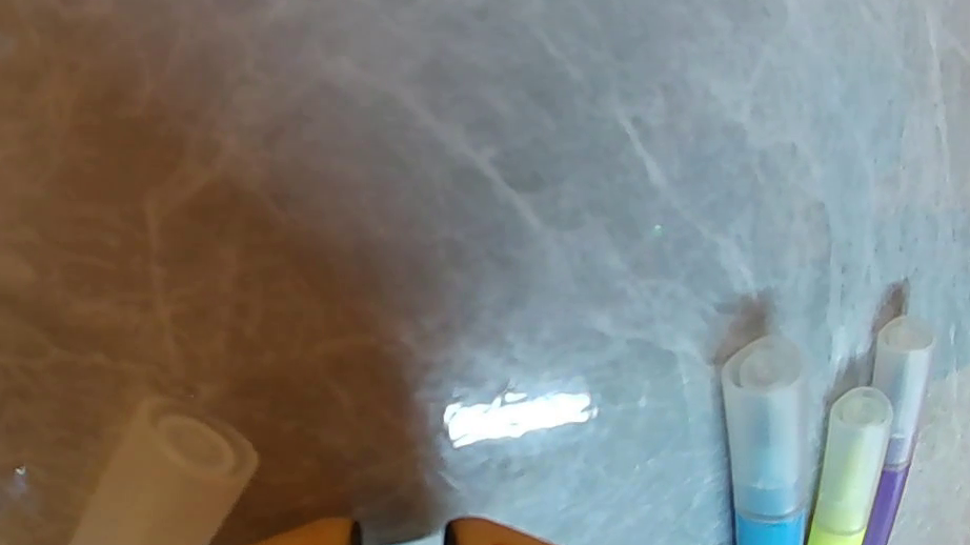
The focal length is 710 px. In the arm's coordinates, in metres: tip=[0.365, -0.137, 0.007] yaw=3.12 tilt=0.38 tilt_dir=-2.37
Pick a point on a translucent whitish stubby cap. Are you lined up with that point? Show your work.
Translucent whitish stubby cap: pixel (179, 468)
Where the gripper would land: (345, 509)
Error right in the image ≈ -0.022 m
Error up in the image ≈ 0.012 m
Image right, in the arm's axes = (cos(yaw), sin(yaw)) = (cos(3.12), sin(3.12)) = (-1.000, 0.022)
Image up, in the arm's axes = (-sin(yaw), cos(yaw)) = (-0.022, -1.000)
Move = error right * image right + error up * image up = -0.022 * (-1.000, 0.022) + 0.012 * (-0.022, -1.000) = (0.022, -0.012) m
New position = tip + move = (0.365, -0.137) + (0.022, -0.012) = (0.387, -0.149) m
Distance to move = sqrt(0.022^2 + (-0.012)^2) = 0.025 m
Lined up (within 0.02 m)? 0.025 >= 0.02, so no
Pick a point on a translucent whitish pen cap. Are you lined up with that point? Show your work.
Translucent whitish pen cap: pixel (763, 379)
Where the gripper would land: (345, 509)
Error right in the image ≈ 0.070 m
Error up in the image ≈ 0.011 m
Image right, in the arm's axes = (cos(yaw), sin(yaw)) = (cos(3.12), sin(3.12)) = (-1.000, 0.022)
Image up, in the arm's axes = (-sin(yaw), cos(yaw)) = (-0.022, -1.000)
Move = error right * image right + error up * image up = 0.070 * (-1.000, 0.022) + 0.011 * (-0.022, -1.000) = (-0.070, -0.009) m
New position = tip + move = (0.365, -0.137) + (-0.070, -0.009) = (0.295, -0.146) m
Distance to move = sqrt((-0.070)^2 + (-0.009)^2) = 0.071 m
Lined up (within 0.02 m)? 0.071 >= 0.02, so no
